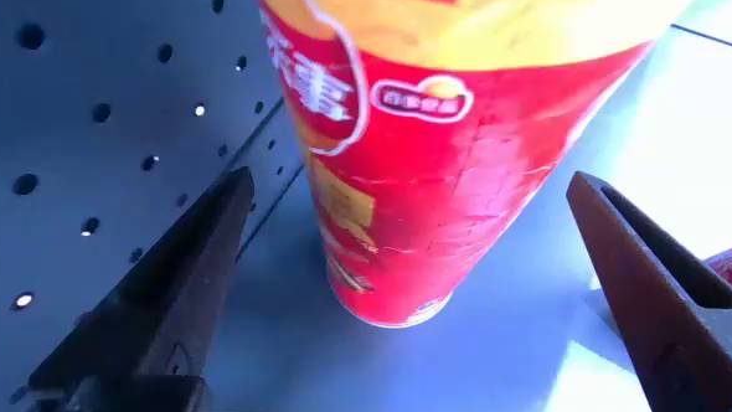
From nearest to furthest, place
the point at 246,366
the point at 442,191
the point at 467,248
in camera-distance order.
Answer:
the point at 442,191 → the point at 467,248 → the point at 246,366

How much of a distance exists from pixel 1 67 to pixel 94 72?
20 mm

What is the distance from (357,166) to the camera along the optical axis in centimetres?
7.0

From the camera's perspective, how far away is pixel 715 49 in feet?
0.947

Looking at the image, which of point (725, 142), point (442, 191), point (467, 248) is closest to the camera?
point (442, 191)

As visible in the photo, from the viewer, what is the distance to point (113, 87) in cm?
10.9

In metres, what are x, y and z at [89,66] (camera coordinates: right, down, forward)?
(-0.068, -0.034, 0.101)

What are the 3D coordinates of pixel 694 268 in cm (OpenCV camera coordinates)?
(7.0, 1.3, 8.4)

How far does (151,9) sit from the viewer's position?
4.31 inches

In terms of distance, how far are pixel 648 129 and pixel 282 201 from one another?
23.0 centimetres

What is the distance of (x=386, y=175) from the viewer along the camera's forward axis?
0.227ft

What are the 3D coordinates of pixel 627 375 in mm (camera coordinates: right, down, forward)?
(117, 76, 177)

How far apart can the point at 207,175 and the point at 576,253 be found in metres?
0.181

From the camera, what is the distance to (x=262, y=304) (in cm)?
18.8

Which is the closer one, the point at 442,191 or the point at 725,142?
the point at 442,191

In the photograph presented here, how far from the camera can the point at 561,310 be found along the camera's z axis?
19.1cm

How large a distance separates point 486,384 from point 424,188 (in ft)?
0.454

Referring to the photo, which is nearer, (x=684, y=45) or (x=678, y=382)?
(x=678, y=382)

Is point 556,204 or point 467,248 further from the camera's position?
point 556,204

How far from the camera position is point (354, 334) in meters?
0.182

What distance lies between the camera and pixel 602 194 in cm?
10.8

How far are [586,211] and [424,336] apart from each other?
97mm

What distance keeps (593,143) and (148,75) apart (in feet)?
0.783
